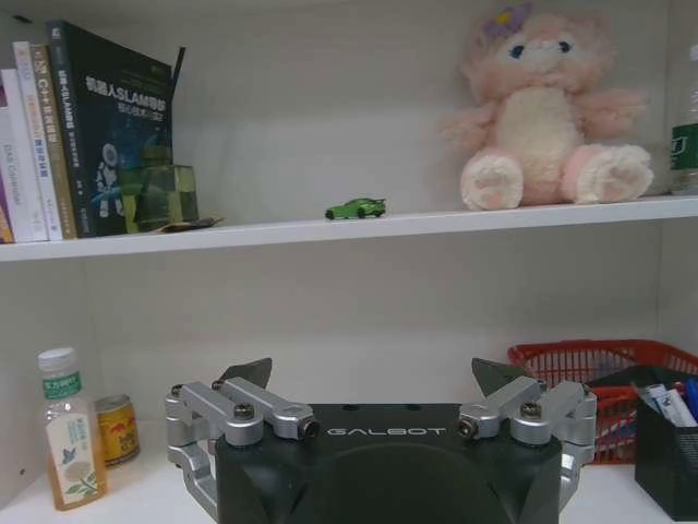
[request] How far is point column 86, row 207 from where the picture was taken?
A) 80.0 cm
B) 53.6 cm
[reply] B
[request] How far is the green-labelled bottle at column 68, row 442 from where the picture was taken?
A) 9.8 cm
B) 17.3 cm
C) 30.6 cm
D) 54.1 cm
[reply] D
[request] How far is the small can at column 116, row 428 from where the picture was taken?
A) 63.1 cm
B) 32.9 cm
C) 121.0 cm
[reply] A
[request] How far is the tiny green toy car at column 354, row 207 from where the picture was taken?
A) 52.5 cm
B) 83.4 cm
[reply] A
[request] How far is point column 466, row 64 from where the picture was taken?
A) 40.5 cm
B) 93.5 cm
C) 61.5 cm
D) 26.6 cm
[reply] C
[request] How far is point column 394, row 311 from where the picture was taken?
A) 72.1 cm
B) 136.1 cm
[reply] A
